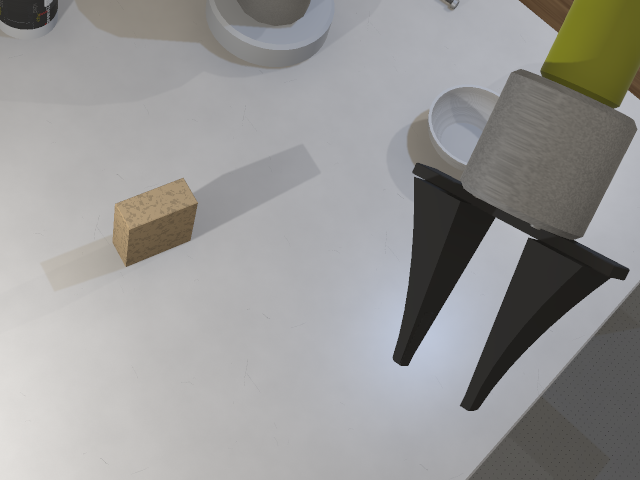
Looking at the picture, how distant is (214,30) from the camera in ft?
3.46

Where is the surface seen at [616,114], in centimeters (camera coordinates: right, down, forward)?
(13.1, -5.5, 47.0)

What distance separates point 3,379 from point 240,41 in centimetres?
39.4

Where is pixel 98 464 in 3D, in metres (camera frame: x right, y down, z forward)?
(-0.176, 0.178, 0.846)

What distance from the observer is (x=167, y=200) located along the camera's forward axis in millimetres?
889

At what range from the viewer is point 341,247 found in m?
0.98

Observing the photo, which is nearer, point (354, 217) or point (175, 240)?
point (175, 240)

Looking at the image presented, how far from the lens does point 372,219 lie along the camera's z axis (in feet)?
3.29

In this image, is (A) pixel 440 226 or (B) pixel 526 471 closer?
(A) pixel 440 226

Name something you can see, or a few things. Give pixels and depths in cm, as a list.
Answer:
- box (154,221): 88.2 cm

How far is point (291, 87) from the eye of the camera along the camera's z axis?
1057 mm

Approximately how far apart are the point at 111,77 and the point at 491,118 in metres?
0.60

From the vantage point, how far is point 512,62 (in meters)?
1.13

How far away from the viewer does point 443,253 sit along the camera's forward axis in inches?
20.20

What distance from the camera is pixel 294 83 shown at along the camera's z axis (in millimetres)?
1060

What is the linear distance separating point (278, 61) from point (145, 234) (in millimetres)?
257

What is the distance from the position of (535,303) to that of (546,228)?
34 millimetres

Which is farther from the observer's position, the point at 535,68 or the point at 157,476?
the point at 535,68
